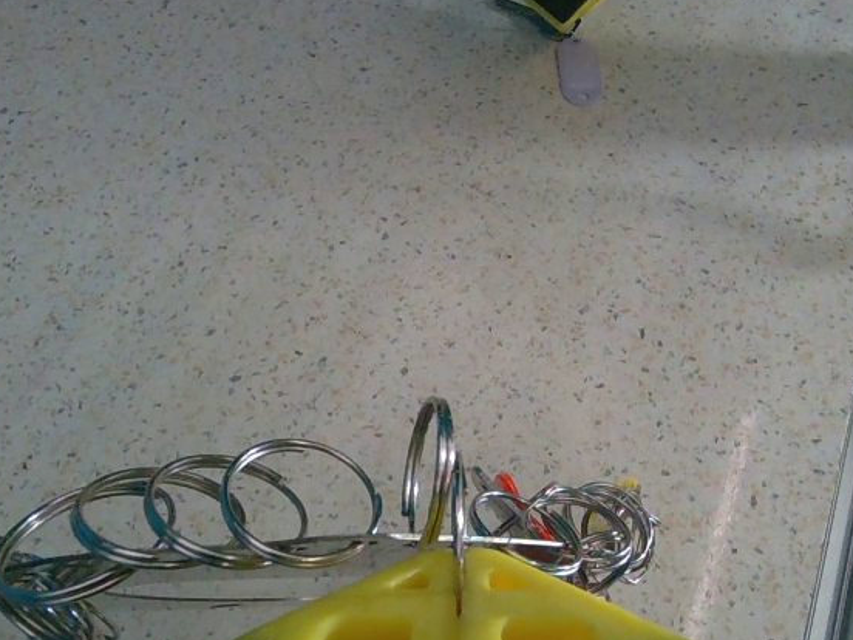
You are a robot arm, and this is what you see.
To pick up the lilac-tagged key, how wide is it across? Answer in millimeters. Leave out the unit.
Answer:
23
What is the depth value of the lilac-tagged key? Answer in millimeters. Leave out the unit.
Answer:
336
